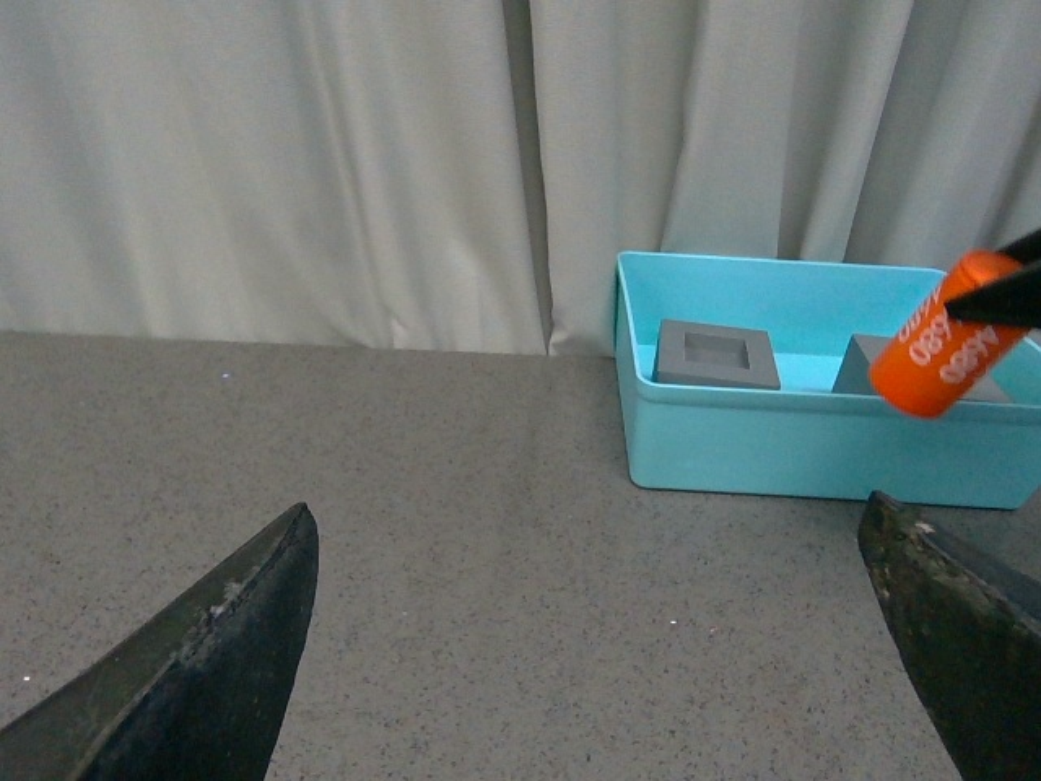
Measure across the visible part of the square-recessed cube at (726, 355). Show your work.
Actual size ≈ 9.1 cm
Edges: (657, 351), (772, 358)
Apparent size = √((772 - 657)² + (358 - 351)²) = 115 px
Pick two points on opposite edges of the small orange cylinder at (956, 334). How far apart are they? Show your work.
Actual size ≈ 4.4 cm
Edges: (924, 303), (988, 366)
Apparent size = √((988 - 924)² + (366 - 303)²) = 90 px
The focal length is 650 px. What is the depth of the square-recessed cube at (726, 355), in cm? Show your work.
Distance = focal length × actual size / apparent size = 650 × 9.1 / 115 = 51.4 cm
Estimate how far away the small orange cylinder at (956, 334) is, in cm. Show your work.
Distance = focal length × actual size / apparent size = 650 × 4.4 / 90 = 31.8 cm
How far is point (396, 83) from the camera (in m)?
0.540
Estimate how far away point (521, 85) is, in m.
0.550
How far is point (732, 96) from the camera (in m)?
0.532
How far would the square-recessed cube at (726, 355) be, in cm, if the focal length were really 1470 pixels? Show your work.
Distance = focal length × actual size / apparent size = 1470 × 9.1 / 115 = 116.3 cm
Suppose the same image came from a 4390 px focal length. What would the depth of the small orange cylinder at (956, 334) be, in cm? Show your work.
Distance = focal length × actual size / apparent size = 4390 × 4.4 / 90 = 214.6 cm
